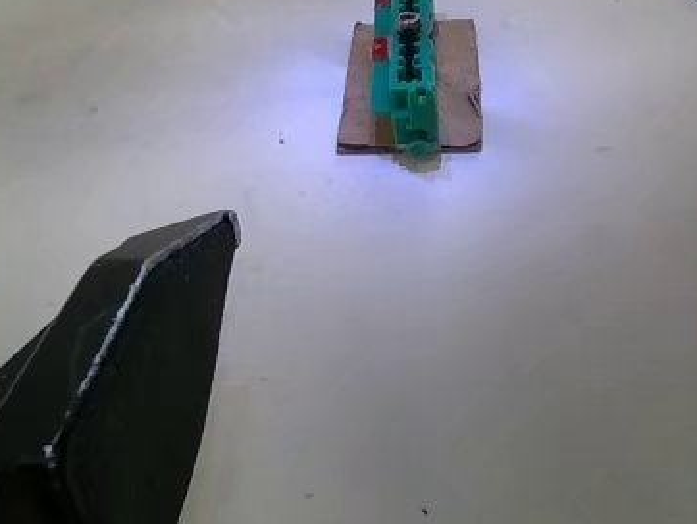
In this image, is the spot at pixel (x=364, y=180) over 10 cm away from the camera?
yes
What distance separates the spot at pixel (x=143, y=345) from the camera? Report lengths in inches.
around 3.1 in
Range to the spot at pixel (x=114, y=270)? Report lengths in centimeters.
around 8.0 cm
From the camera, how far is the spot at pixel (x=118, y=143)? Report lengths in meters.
around 0.151 m
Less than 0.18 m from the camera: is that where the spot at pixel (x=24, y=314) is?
yes
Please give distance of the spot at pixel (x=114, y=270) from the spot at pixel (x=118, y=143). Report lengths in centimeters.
around 7.8 cm
